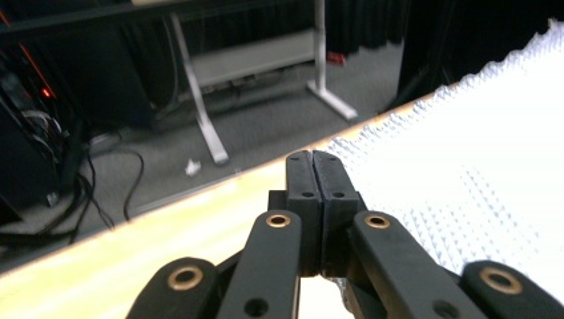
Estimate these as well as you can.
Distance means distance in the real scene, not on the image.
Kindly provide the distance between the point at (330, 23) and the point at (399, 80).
That's roughly 878 mm.
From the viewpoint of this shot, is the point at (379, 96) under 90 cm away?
no
